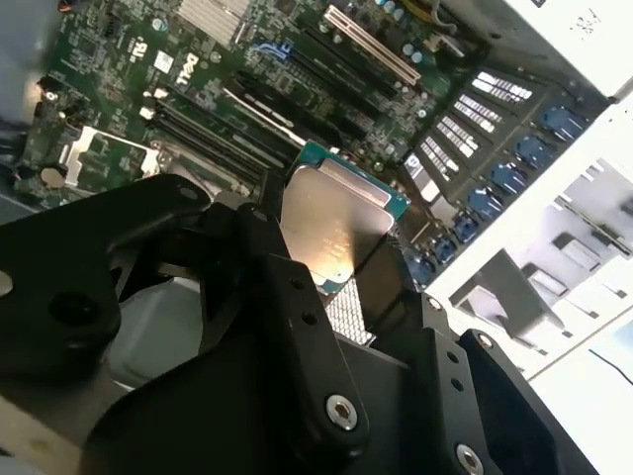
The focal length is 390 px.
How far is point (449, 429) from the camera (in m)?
0.069
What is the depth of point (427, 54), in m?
0.306
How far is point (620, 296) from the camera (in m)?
0.474
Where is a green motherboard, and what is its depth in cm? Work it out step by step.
Location: (214, 89)
Edges: (40, 103), (445, 103)
Apparent size = 445 − 40 = 405 px
Physical size ≈ 33.9 cm
Depth = focal length × physical size / apparent size = 390 × 33.9 / 405 = 32.6 cm
